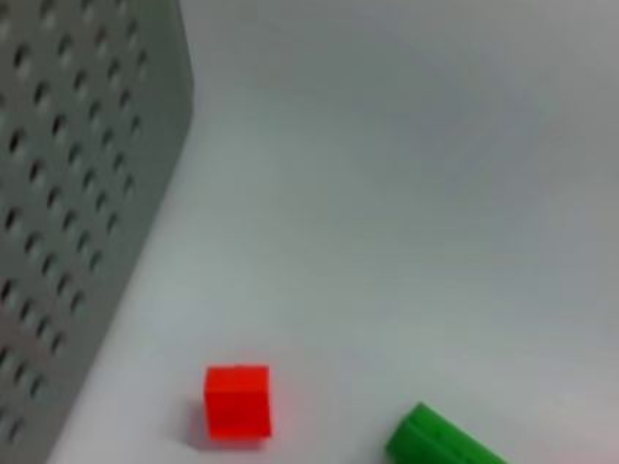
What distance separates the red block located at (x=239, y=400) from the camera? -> 21.0 centimeters
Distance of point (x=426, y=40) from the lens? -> 26.8 centimeters
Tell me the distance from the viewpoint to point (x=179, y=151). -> 23.9 centimeters
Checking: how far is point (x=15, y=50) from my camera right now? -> 14.6 centimeters
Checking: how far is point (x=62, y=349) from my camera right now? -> 19.4 centimeters
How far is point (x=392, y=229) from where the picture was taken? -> 24.3 centimeters
